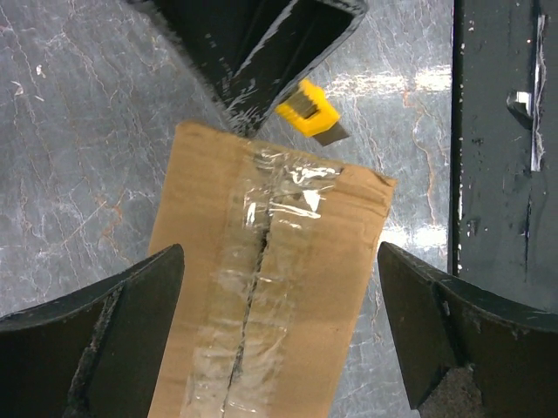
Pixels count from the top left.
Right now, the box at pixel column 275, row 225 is 0.02 m from the gripper tips.
